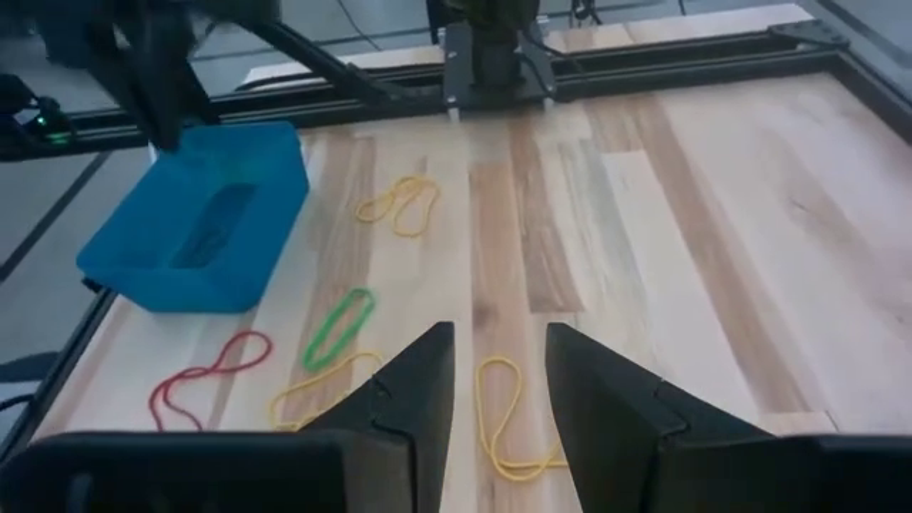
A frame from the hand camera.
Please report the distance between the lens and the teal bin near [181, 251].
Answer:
43.4 centimetres
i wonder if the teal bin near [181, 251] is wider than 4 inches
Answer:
Yes
